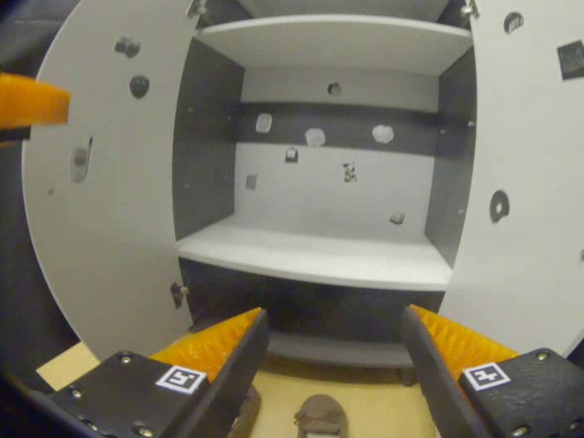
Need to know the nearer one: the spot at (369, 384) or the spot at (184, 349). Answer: spot at (184, 349)
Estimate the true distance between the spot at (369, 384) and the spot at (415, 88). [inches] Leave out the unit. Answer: 32.2
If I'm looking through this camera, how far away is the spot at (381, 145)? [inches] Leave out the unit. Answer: 22.9
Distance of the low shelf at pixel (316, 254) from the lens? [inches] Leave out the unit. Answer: 19.7
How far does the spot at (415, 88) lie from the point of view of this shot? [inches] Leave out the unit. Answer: 20.4
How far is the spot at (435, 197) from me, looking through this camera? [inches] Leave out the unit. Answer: 21.2
